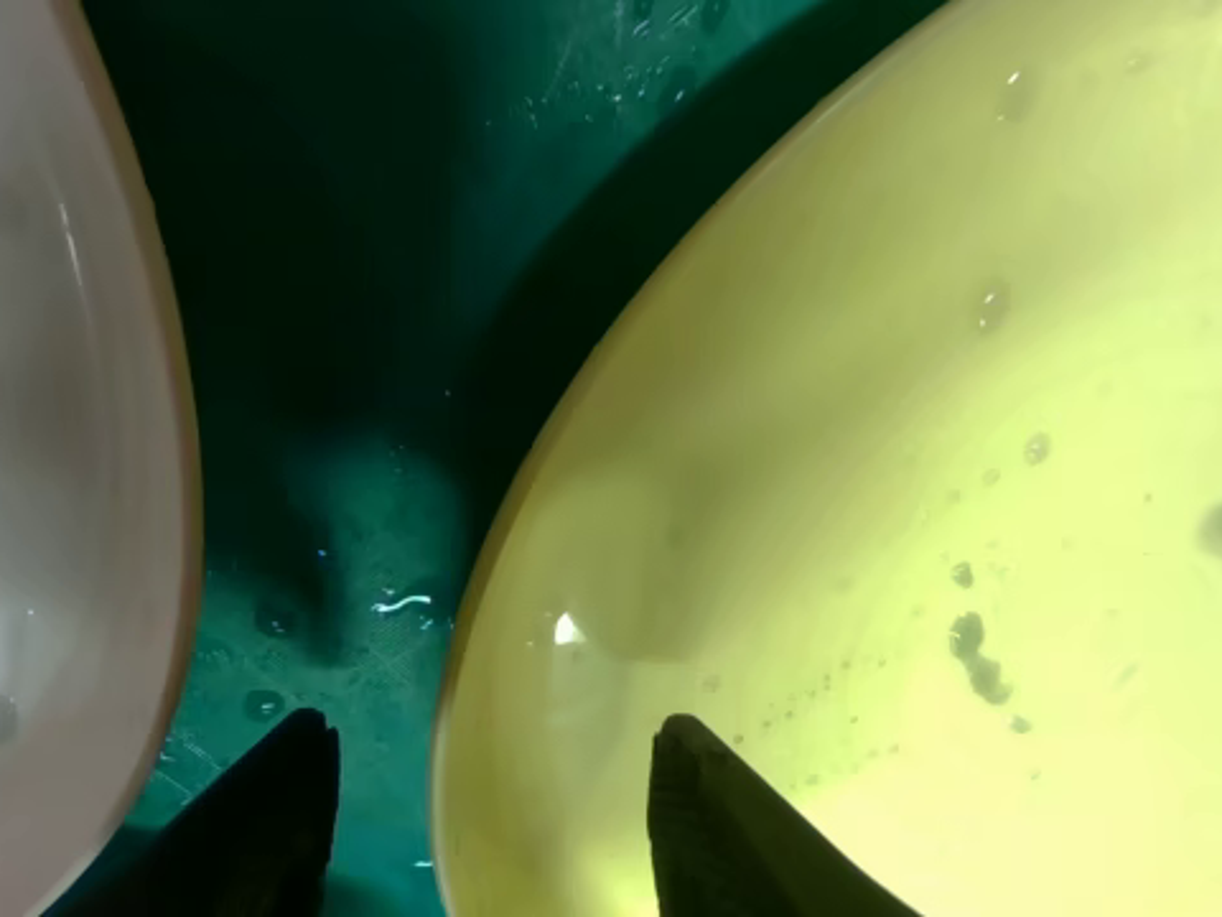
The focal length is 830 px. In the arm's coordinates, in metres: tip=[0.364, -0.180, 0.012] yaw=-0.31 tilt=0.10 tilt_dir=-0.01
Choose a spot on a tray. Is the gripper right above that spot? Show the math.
Tray: at (342, 383)
Going straight down, the gripper lands at: (481, 702)
Error right in the picture ≈ -0.014 m
Error up in the picture ≈ 0.041 m
Picture right, in the arm's axes = (cos(yaw), sin(yaw)) = (cos(-0.31), sin(-0.31)) = (0.952, -0.305)
Picture up, in the arm's axes = (-sin(yaw), cos(yaw)) = (0.305, 0.952)
Move = error right × picture right + error up × picture up = -0.014 × (0.952, -0.305) + 0.041 × (0.305, 0.952) = (-0.001, 0.043) m
Goal = tip + move = (0.364, -0.180) + (-0.001, 0.043) = (0.363, -0.137) m
Distance to move = √((-0.001)² + 0.043²) = 0.043 m
Lined up (within 0.02 m)? 0.043 ≥ 0.02, so no
